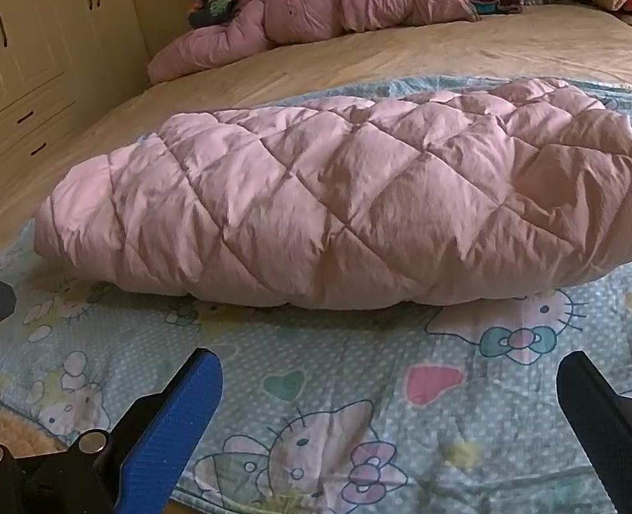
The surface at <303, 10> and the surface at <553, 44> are 96 centimeters apart.
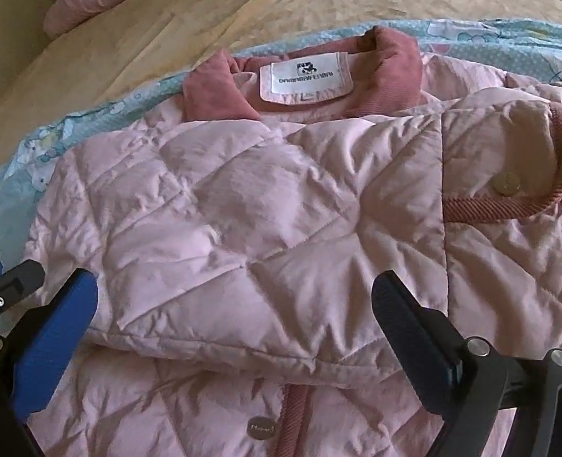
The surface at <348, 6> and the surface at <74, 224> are 46 centimeters apart.
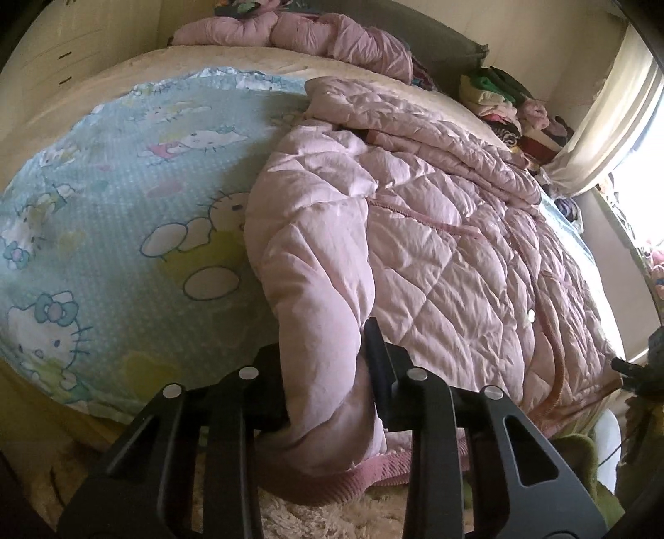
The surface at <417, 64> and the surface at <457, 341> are 169 centimeters apart.
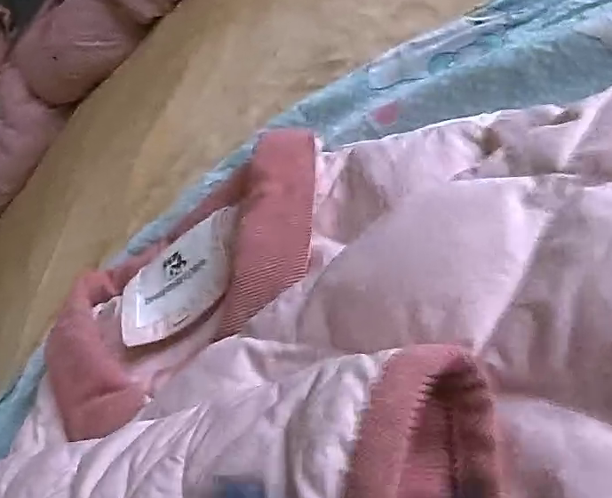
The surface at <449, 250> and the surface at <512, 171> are 4 centimeters apart.
